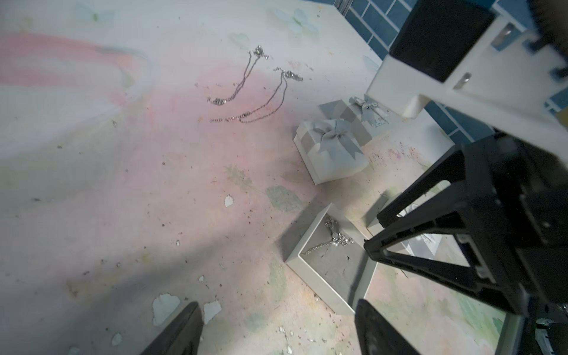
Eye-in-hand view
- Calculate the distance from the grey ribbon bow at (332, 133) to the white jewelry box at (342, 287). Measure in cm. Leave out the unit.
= 16
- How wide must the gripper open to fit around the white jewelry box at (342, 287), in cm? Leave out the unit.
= 8
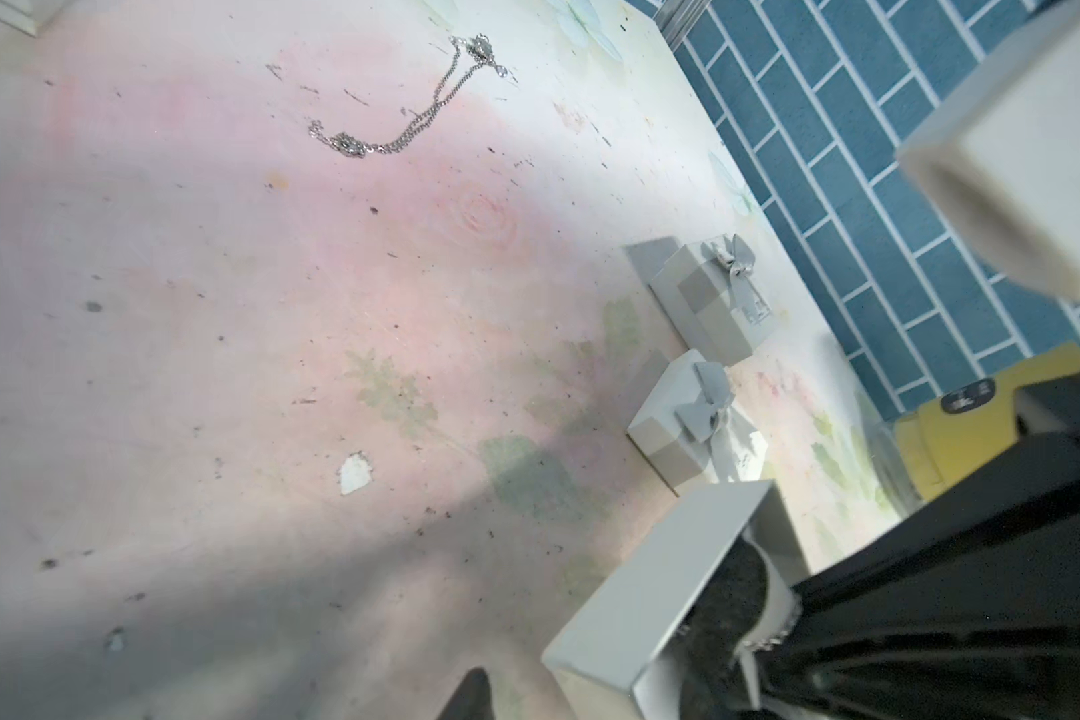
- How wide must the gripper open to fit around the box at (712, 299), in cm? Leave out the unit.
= 6
